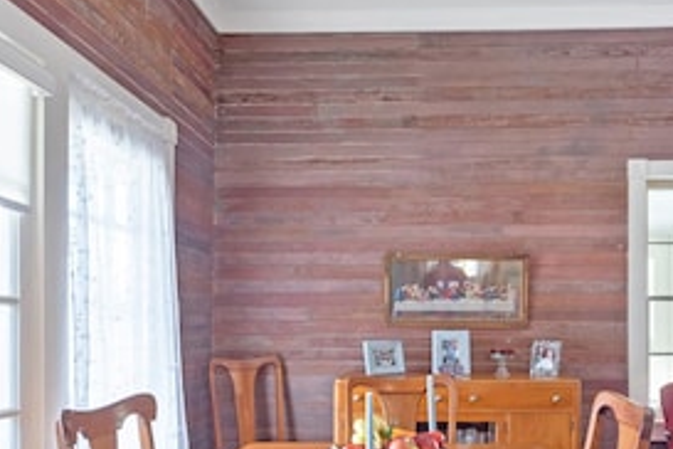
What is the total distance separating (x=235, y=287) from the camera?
4.57m

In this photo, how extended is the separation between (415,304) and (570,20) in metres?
1.88

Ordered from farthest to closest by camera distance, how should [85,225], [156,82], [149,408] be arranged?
[156,82]
[85,225]
[149,408]

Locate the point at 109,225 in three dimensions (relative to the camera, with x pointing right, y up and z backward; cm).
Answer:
(-88, -3, -308)

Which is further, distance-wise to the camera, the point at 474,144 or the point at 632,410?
the point at 474,144

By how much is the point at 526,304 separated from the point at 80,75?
8.68 feet

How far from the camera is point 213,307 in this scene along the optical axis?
4547 millimetres

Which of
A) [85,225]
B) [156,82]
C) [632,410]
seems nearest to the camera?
[632,410]

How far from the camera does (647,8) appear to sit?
172 inches

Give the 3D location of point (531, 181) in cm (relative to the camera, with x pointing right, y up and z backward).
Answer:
(117, 24, -439)

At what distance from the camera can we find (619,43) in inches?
173

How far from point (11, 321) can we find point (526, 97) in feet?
10.3

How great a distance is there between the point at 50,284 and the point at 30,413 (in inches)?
17.1

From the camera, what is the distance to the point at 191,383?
405 centimetres

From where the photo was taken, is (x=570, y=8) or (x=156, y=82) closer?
(x=156, y=82)

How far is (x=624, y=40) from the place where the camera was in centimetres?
439

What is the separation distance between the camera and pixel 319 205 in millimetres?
4550

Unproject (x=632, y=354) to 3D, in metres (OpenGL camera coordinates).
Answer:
(1.74, -0.76, -4.12)

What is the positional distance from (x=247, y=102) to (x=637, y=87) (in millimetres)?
2316

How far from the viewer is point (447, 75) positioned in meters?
4.53

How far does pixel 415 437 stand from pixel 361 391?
167 centimetres

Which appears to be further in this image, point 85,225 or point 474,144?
point 474,144

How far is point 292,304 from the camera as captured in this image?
450 cm
